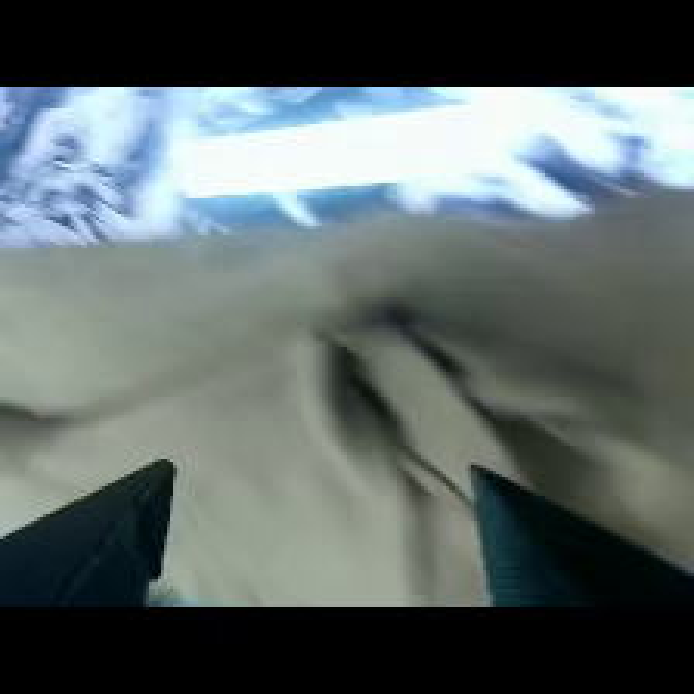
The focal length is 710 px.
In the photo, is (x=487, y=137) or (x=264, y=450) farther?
(x=264, y=450)

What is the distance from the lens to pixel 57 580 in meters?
0.13

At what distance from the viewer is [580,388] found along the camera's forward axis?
208 millimetres

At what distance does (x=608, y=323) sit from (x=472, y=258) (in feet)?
0.14

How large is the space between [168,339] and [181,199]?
2.46 inches

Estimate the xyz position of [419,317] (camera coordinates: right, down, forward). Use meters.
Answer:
(0.037, -0.021, 0.222)

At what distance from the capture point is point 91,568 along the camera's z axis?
14.2cm

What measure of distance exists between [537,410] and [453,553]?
0.08 m

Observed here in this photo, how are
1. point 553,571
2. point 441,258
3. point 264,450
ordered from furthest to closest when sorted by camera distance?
point 264,450 → point 441,258 → point 553,571

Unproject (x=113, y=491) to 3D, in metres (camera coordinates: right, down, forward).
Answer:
(-0.044, 0.025, 0.167)

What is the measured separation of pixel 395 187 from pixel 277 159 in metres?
0.04

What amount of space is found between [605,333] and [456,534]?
10.4 centimetres

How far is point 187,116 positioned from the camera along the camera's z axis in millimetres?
225

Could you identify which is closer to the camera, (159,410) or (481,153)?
(481,153)

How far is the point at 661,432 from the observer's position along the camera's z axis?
20.6cm

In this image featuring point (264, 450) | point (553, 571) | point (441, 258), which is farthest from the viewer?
point (264, 450)

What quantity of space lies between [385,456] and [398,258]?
7.8 centimetres

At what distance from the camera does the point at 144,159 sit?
0.24m

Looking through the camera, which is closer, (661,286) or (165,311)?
(661,286)

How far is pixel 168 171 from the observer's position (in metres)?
0.24

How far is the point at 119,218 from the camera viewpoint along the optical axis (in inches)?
10.35

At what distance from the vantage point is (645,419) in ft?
0.68

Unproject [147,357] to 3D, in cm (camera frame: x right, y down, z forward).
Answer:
(-6.5, -1.1, 29.8)
